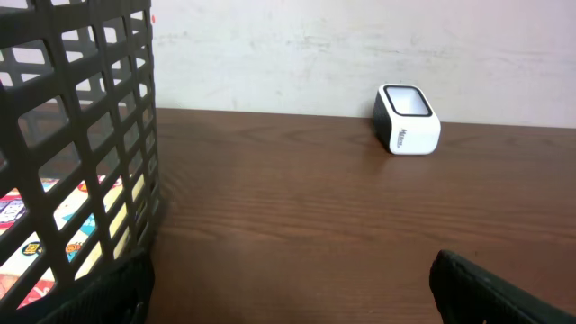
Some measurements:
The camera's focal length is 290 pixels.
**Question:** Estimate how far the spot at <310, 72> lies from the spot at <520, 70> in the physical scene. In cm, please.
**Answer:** Approximately 43.2 centimetres

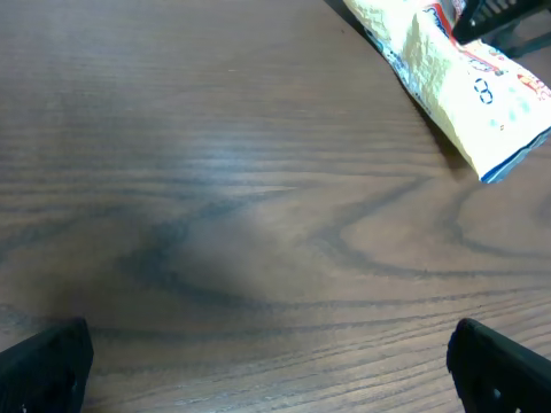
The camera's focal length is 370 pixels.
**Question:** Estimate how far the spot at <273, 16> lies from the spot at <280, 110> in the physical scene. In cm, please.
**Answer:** Approximately 9.3 centimetres

